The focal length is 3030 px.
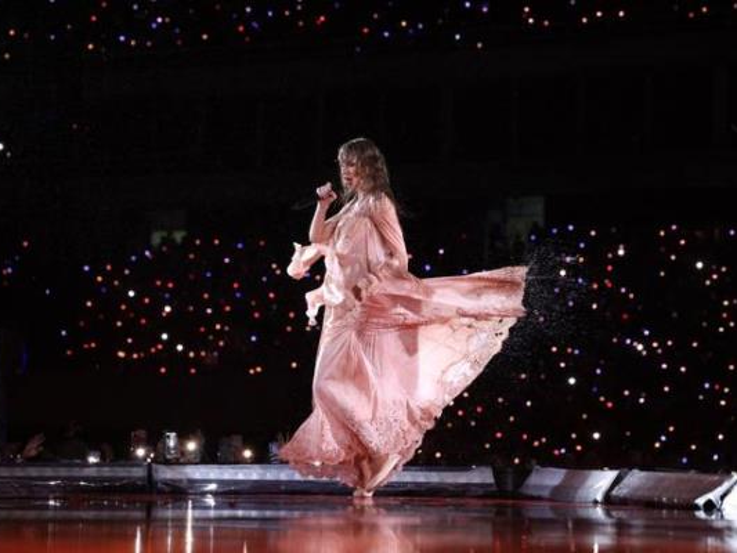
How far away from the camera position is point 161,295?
108ft

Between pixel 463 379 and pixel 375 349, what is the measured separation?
2.90 feet

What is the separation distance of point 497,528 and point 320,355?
5686 millimetres

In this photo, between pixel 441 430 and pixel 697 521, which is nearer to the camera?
pixel 697 521

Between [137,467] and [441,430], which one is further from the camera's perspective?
[441,430]

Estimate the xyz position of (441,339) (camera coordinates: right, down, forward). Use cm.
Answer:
(49, 42, 2005)

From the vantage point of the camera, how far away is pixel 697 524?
15.0m

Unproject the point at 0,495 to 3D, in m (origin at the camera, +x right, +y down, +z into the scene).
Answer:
(-2.57, 1.53, 21.19)

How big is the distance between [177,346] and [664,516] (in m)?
17.0

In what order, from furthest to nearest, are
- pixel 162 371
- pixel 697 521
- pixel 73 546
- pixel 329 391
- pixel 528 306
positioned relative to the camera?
pixel 162 371 → pixel 528 306 → pixel 329 391 → pixel 697 521 → pixel 73 546

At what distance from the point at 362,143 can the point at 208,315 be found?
43.6 ft

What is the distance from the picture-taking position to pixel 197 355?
110ft

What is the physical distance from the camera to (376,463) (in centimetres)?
1941

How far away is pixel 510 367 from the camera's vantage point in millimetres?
28124

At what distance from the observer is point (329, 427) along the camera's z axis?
19.2m

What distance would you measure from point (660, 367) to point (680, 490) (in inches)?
362

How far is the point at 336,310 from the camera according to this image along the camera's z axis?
63.5 feet

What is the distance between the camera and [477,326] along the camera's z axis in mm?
20155

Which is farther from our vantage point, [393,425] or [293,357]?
[293,357]

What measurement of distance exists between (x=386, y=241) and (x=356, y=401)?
1071 millimetres

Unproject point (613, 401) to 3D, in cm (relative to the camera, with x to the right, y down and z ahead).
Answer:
(226, 115, 2795)

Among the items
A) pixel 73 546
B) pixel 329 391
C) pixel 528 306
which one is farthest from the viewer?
pixel 528 306

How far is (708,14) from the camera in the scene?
115ft
